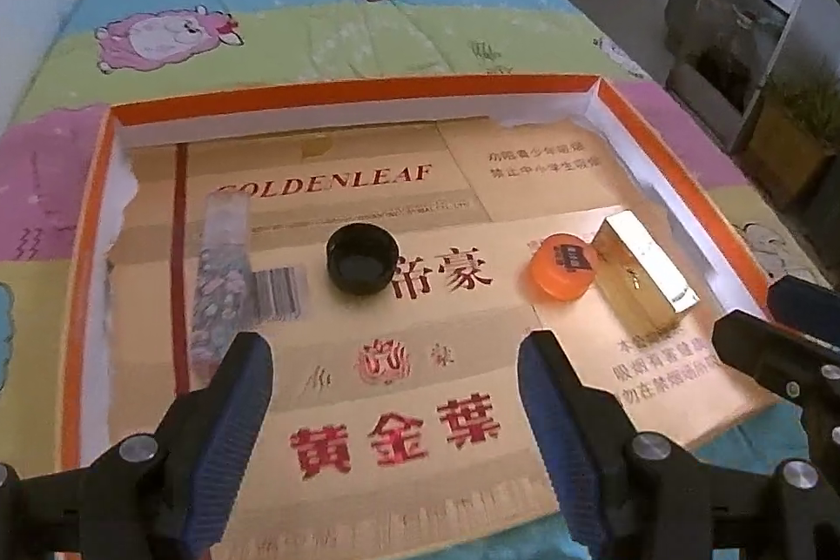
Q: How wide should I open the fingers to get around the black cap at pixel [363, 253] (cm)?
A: It's about 3.0 cm across.
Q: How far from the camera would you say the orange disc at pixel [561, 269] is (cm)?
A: It's 22.7 cm away.
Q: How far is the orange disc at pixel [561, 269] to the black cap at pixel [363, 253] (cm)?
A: ~8.7 cm
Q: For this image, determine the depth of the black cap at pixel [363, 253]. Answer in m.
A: I'd estimate 0.224 m.
